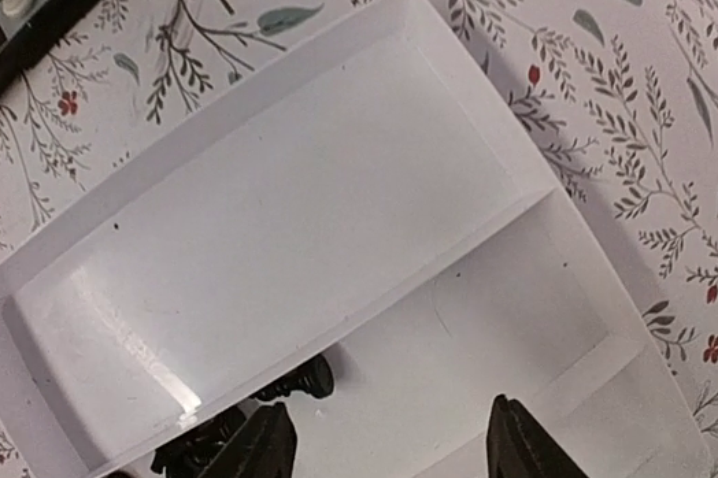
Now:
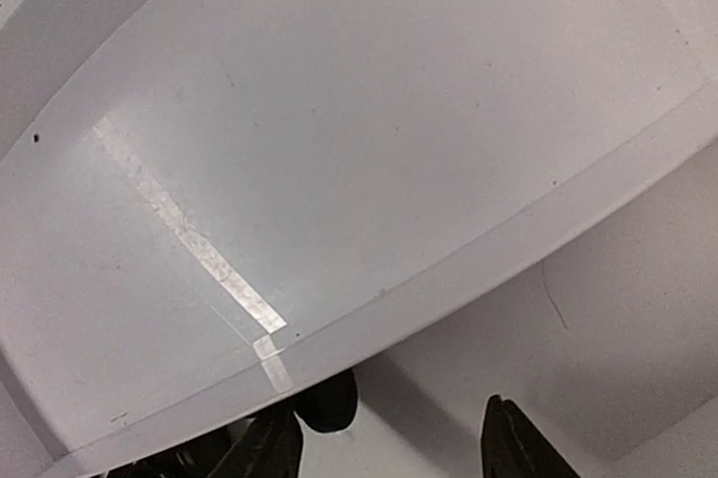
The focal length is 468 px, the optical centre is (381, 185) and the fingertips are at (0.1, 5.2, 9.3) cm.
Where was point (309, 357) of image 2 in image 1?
[300, 353]
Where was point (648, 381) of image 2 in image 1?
[513, 366]
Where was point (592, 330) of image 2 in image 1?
[468, 334]
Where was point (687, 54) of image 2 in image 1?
[508, 184]
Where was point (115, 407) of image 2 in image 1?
[157, 416]
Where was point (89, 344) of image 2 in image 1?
[142, 368]
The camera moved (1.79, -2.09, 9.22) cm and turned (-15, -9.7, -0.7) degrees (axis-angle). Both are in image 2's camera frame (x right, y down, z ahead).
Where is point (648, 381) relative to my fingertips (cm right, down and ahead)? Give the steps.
Same point in image 1: (513, 366)
Lens distortion: too large to triangulate
Estimated depth ≈ 10.2 cm
Right of the camera ≈ 7.0 cm
Down from the camera ≈ 5.2 cm
From the fingertips = (right, down, depth) − fingertips = (7.0, 5.2, 10.2) − (0.1, 5.2, 9.3) = (6.9, 0.0, 0.9) cm
Would closing now pinch that exact spot? no
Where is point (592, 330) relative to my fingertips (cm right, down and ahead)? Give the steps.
Same point in image 1: (468, 334)
Lens distortion: large, but it mostly cancels out here
Corrected for the turn = (468, 334) rotated by (15, 9.7, 0.7) degrees = (546, 212)
Disparity in y = 212 − 330 = -118 px
Pixels from centre = 212 − 185 = 27 px
Depth = (focal length × move down − pixels from centre × move ahead) / disparity = (468 × (-2.09) − 27 × 9.22) / (-118) = (-978.12 − 248.94) / (-118) = -1227.06 / (-118) = 10.4 cm
Right of the camera ≈ 5.2 cm
Down from the camera ≈ 3.6 cm
From the fingertips = (right, down, depth) − fingertips = (5.2, 3.6, 10.4) − (0.1, 5.2, 9.3) = (5.1, -1.6, 1.1) cm
Would closing now pinch that exact spot? no
